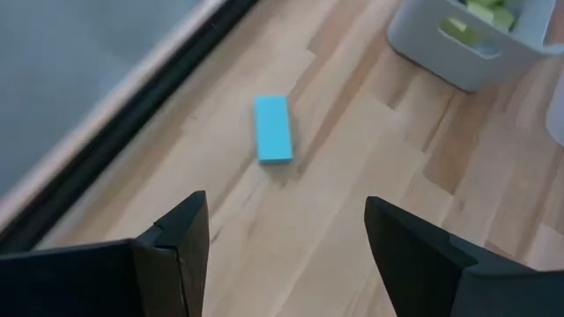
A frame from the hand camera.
[INFO] the spot at pixel (x=144, y=279) camera depth: 4.3 cm
[INFO] shallower of the spot at pixel (x=269, y=271) and the spot at pixel (x=404, y=141): The spot at pixel (x=269, y=271)
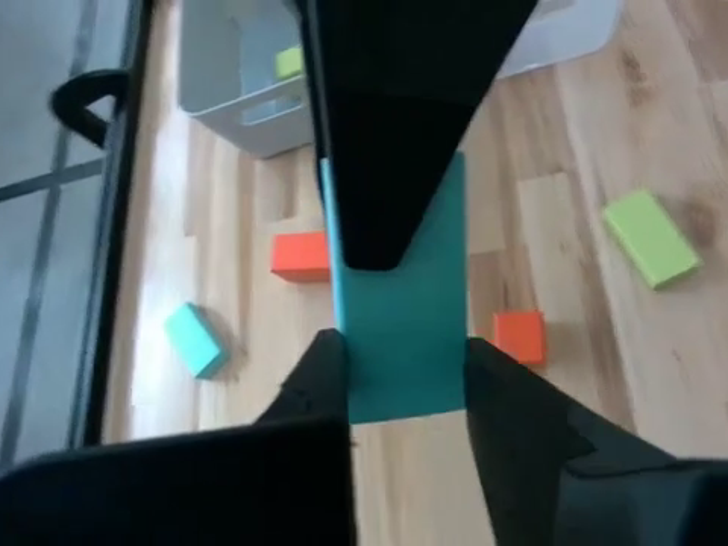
[INFO] the spot at pixel (x=722, y=246) camera depth: 28.7 cm
[INFO] shallower of the spot at pixel (x=0, y=281) and the spot at pixel (x=231, y=216): The spot at pixel (x=231, y=216)
